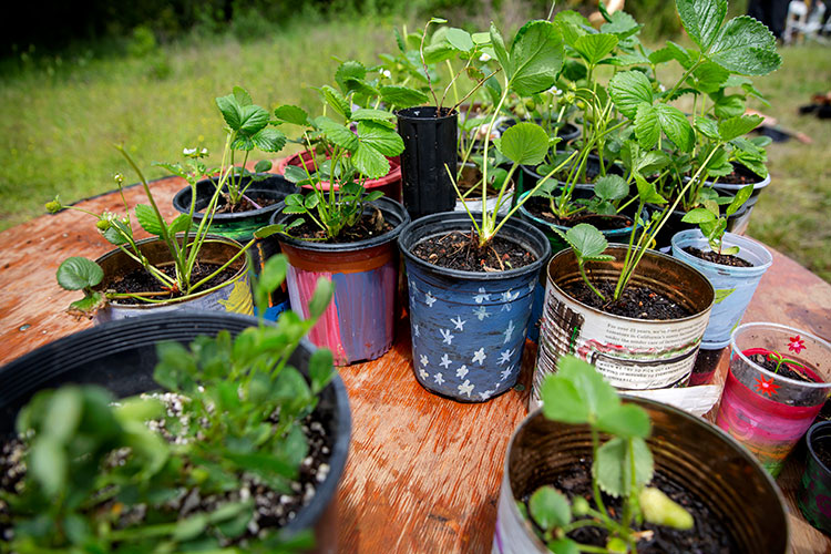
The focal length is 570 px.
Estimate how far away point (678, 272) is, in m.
0.553
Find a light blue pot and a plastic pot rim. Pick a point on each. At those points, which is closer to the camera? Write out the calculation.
Light blue pot: pixel (725, 281), depth ≈ 57.3 cm
Plastic pot rim: pixel (464, 225), depth ≈ 66.2 cm
Comparison: 57.3 < 66.2
Answer: light blue pot
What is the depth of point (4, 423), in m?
0.372
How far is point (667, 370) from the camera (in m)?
0.495
